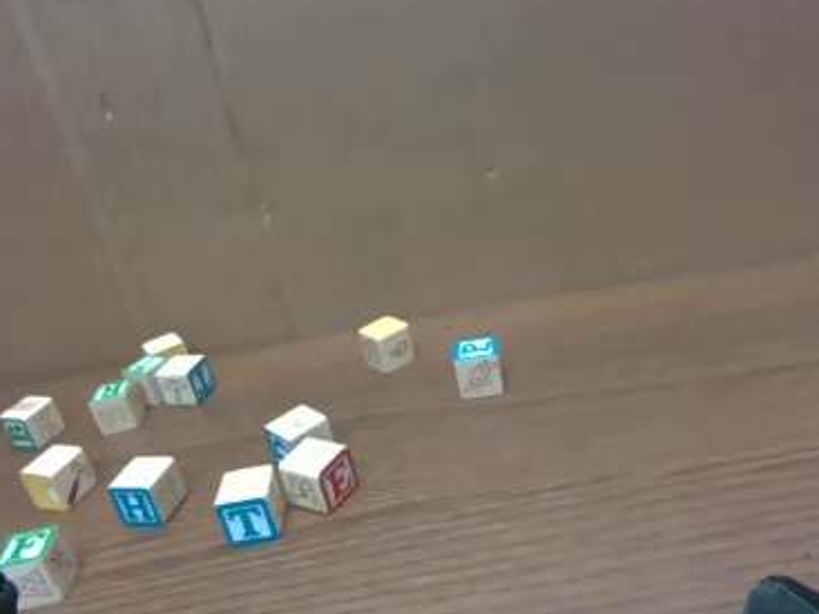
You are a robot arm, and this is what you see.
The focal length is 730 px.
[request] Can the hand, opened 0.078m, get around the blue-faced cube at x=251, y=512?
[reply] yes
